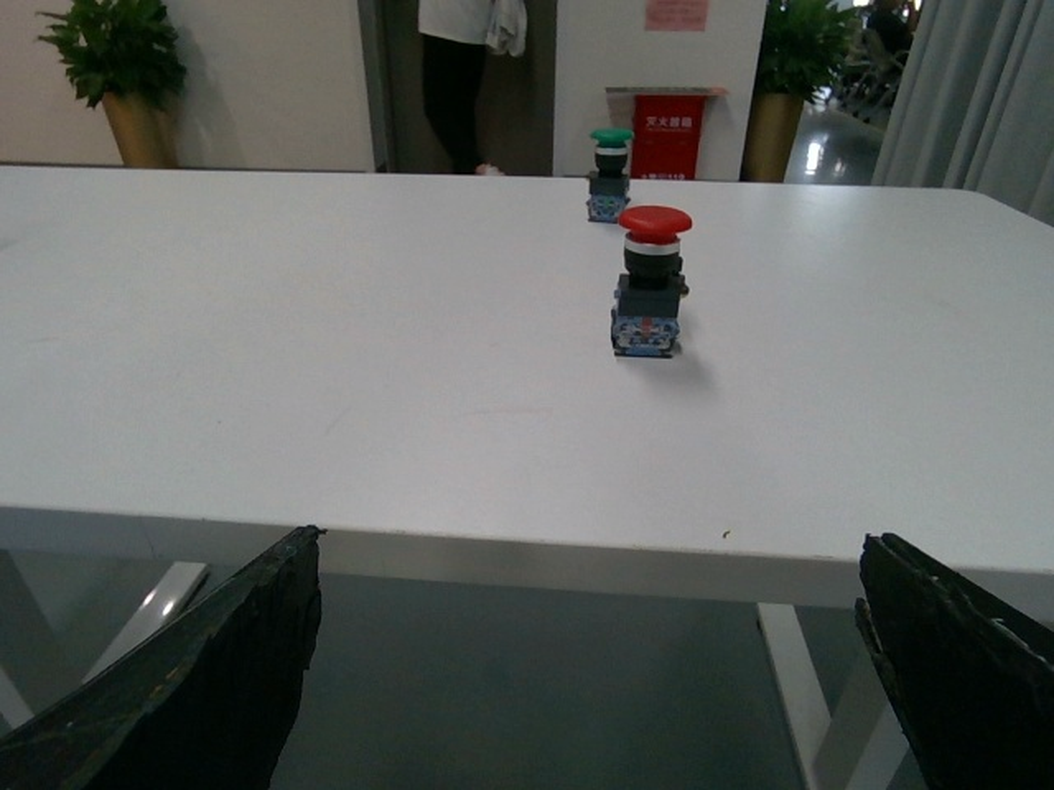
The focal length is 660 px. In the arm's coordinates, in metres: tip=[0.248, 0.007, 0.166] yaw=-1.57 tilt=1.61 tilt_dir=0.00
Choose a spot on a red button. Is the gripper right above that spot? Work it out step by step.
Red button: at (651, 283)
Going straight down, the gripper lands: below the image
Gap right in the image ≈ 0.053 m
Gap up in the image ≈ 0.246 m
Image right, in the arm's axes = (cos(yaw), sin(yaw)) = (cos(-1.57), sin(-1.57)) = (0.001, -1.000)
Image up, in the arm's axes = (-sin(yaw), cos(yaw)) = (1.000, 0.001)
Move = gap right × image right + gap up × image up = 0.053 × (0.001, -1.000) + 0.246 × (1.000, 0.001) = (0.246, -0.053) m
Target = tip + move = (0.248, 0.007) + (0.246, -0.053) = (0.494, -0.046) m
Distance to move = √(0.246² + (-0.053)²) = 0.252 m
Lined up (within 0.02 m)? 0.252 ≥ 0.02, so no
